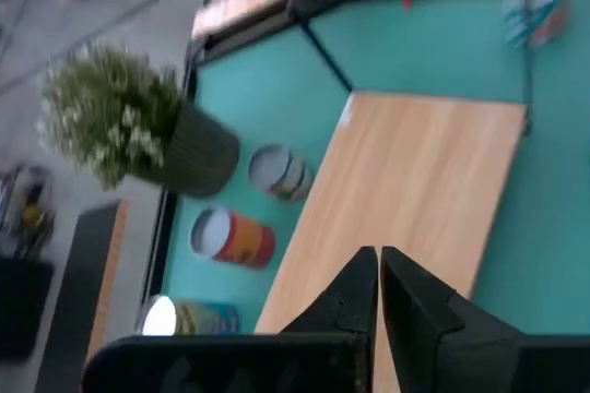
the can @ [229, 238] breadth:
5.6 centimeters
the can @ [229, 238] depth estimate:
39.2 centimeters
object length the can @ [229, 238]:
10.0 centimeters
